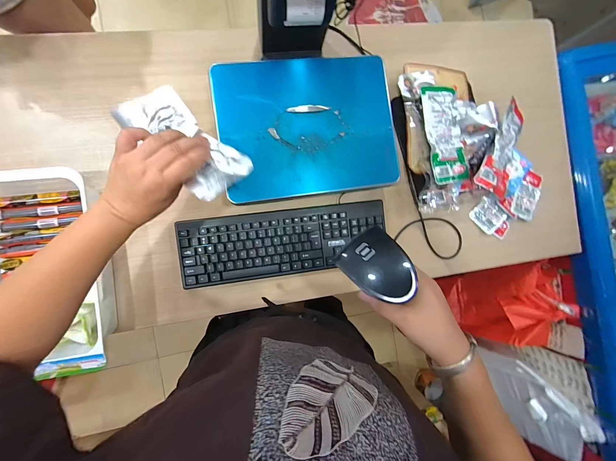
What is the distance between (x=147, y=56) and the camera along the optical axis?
57.5 cm

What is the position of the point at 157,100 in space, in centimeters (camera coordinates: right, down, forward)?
(-20.6, -17.8, 37.9)

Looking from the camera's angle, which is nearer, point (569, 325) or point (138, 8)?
point (569, 325)

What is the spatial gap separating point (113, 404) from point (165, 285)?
1.25m

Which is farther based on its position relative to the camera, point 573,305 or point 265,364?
point 573,305

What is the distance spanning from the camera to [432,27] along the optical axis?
637mm

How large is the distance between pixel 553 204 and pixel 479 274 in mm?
289

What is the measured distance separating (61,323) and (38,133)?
0.45 meters

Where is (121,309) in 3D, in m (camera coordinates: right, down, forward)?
(-0.374, 0.159, 0.555)

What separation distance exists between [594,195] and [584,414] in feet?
2.20

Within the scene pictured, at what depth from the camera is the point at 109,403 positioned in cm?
133.0

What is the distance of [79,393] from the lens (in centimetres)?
125.6

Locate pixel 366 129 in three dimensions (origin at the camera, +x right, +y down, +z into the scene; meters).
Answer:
(0.115, -0.199, 0.542)

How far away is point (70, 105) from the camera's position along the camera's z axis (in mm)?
550

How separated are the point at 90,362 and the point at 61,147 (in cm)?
41.8

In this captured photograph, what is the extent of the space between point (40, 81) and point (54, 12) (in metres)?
0.36

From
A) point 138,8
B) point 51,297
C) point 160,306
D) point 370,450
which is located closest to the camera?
point 370,450

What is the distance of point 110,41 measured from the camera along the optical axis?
558 millimetres

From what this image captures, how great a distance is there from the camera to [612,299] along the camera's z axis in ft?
2.52

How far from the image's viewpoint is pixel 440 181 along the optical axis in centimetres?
58.3

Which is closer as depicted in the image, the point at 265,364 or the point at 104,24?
the point at 265,364

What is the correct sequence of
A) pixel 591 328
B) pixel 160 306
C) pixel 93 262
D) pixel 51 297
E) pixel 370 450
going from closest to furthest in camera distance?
pixel 370 450 < pixel 51 297 < pixel 93 262 < pixel 160 306 < pixel 591 328

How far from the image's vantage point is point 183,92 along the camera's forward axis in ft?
1.93
